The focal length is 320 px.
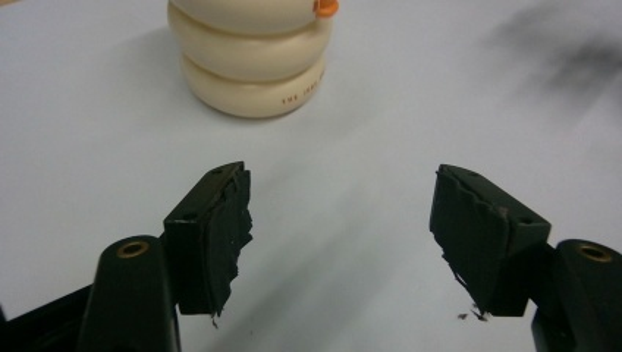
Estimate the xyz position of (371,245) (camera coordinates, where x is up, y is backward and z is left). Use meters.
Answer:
(-0.041, -0.188, -0.036)

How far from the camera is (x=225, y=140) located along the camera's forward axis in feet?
0.70

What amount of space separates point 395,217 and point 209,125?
138 millimetres

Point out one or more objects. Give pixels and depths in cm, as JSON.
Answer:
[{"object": "holder", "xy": [250, 59], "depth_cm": 17.6}]

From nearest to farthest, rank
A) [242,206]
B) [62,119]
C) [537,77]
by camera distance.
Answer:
[242,206] → [62,119] → [537,77]

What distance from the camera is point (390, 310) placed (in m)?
0.17

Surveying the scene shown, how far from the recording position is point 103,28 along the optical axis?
256mm

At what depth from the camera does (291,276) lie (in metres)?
0.17

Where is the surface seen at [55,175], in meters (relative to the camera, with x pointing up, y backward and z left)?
(0.001, -0.187, 0.152)

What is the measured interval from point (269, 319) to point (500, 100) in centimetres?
25.1

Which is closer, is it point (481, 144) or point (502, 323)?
point (502, 323)

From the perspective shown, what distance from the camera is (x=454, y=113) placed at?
253mm

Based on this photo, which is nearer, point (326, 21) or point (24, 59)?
point (326, 21)

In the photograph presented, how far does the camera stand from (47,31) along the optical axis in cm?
24.7

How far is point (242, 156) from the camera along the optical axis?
21.0 centimetres

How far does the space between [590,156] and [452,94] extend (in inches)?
4.51

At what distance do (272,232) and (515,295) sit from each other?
132 millimetres

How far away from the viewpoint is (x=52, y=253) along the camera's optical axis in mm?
165
